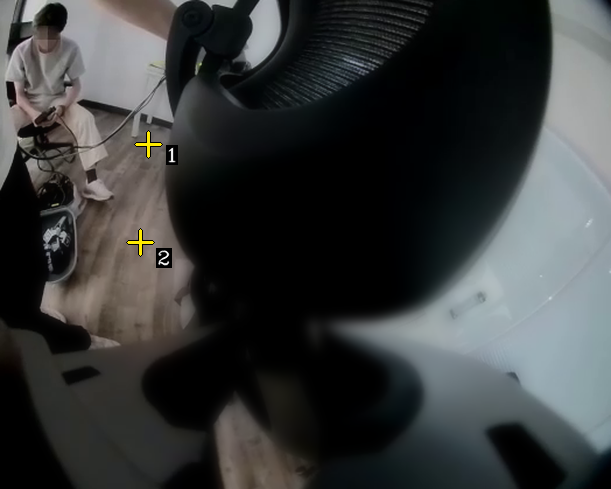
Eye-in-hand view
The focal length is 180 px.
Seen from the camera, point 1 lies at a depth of 136.0 cm.
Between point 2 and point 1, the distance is 139.1 cm.
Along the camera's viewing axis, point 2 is 87.0 cm out.
